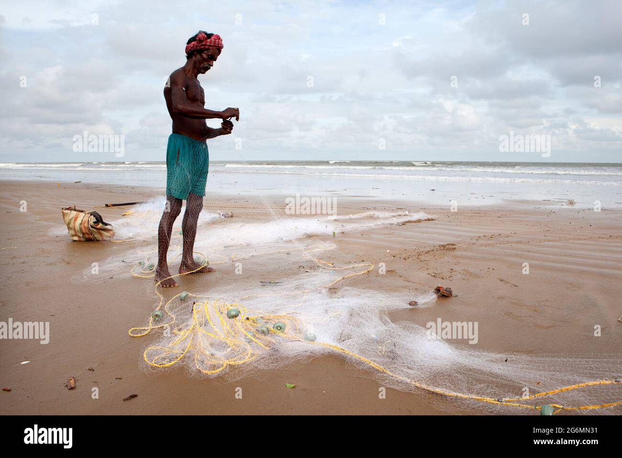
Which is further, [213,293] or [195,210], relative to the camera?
[195,210]

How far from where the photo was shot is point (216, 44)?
3.43 m

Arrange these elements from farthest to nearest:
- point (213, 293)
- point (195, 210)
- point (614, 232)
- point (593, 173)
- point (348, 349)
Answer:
point (593, 173), point (614, 232), point (195, 210), point (213, 293), point (348, 349)

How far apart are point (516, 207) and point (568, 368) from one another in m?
8.08

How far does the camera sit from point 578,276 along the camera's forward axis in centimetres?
372

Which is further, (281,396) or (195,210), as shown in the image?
(195,210)

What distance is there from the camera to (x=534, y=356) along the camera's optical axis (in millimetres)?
2248

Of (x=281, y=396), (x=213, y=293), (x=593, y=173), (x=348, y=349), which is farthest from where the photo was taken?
(x=593, y=173)

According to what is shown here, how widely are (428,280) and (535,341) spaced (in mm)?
1258

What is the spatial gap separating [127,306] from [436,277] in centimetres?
272

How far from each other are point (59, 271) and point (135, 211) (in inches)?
150

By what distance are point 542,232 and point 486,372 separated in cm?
475

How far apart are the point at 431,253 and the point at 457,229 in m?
1.83

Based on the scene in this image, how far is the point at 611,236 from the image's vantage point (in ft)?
18.2

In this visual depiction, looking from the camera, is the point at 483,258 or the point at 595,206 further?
the point at 595,206

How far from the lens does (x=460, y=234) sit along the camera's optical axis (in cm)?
583

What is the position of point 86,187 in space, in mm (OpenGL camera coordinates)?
(-8813, 1627, -15250)

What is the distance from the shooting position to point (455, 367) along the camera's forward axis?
209cm

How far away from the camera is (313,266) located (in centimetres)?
415

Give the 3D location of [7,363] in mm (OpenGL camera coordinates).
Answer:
(-1685, -746, -2156)

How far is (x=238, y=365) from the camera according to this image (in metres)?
2.14

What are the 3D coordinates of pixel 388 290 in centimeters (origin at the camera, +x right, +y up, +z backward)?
(67, -53, -338)

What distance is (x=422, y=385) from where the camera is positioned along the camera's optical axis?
194 cm
